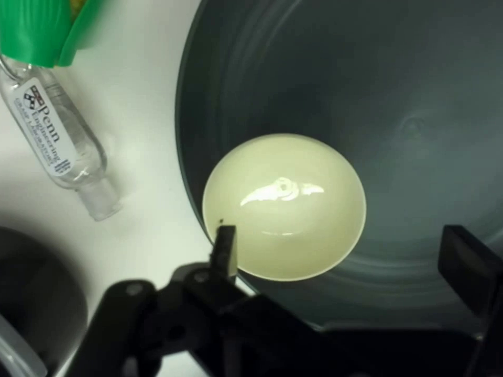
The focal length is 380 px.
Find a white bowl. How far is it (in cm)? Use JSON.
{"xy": [285, 203], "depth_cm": 19.4}
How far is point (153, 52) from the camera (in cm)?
21.0
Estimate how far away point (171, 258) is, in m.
0.260
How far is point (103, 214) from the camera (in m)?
0.226
